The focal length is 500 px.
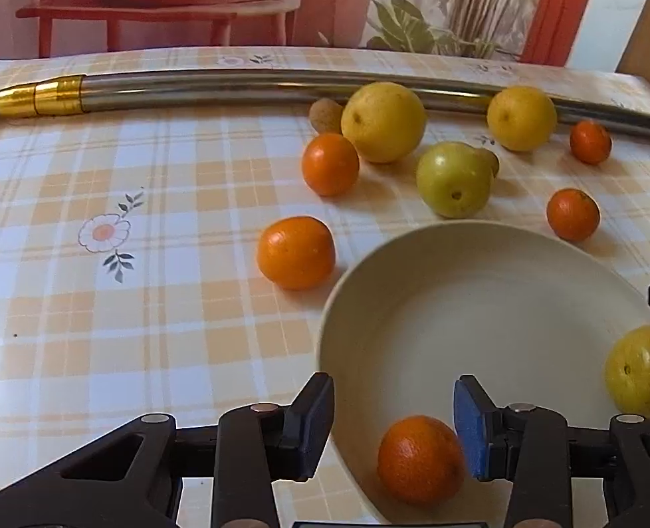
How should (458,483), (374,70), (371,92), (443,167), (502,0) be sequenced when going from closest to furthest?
(458,483)
(443,167)
(371,92)
(374,70)
(502,0)

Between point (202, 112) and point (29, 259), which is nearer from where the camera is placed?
point (29, 259)

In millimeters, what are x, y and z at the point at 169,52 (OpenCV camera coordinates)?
(-158, -205, 445)

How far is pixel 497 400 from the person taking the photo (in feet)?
0.71

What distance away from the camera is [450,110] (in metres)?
0.40

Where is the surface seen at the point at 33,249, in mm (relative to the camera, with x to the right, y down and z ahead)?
(-169, -9, 252)

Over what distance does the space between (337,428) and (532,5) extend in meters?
0.81

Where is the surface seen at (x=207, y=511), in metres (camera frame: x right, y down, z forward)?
(-0.048, 0.094, 0.173)

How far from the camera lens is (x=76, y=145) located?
321mm

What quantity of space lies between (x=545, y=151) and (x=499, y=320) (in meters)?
0.21

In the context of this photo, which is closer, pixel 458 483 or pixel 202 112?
pixel 458 483

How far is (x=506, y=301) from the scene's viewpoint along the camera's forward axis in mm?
258

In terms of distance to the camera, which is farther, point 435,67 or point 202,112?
point 435,67

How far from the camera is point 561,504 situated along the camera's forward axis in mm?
62

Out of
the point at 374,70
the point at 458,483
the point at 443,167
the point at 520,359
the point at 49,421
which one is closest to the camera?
the point at 458,483

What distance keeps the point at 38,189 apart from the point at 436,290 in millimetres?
257

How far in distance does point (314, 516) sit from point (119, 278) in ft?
0.50

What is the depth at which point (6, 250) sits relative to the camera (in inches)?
9.75

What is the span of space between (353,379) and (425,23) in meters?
0.72

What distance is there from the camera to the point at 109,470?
0.08 meters

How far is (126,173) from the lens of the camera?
0.30 metres

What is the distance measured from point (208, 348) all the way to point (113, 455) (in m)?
0.14

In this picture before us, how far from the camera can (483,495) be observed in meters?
0.18
